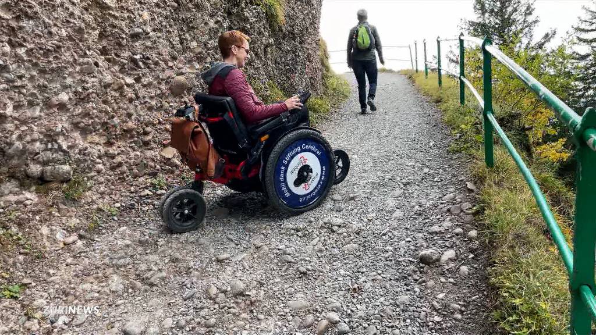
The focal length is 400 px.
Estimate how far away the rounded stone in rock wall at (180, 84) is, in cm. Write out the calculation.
Opposite edges: (179, 75), (179, 95)
Actual span ≈ 24.6 cm
Span in the image = 95 − 75 = 20 px
Depth = focal length × actual span / span in the image = 400 × 24.6 / 20 = 492.0 cm
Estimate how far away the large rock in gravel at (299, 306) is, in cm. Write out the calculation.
Opposite edges: (287, 305), (309, 305)
Actual span ≈ 15.3 cm
Span in the image = 309 − 287 = 22 px
Depth = focal length × actual span / span in the image = 400 × 15.3 / 22 = 278.2 cm
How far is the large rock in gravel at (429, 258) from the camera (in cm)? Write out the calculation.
Opposite edges: (417, 257), (441, 257)
Actual span ≈ 17.5 cm
Span in the image = 441 − 417 = 24 px
Depth = focal length × actual span / span in the image = 400 × 17.5 / 24 = 291.7 cm
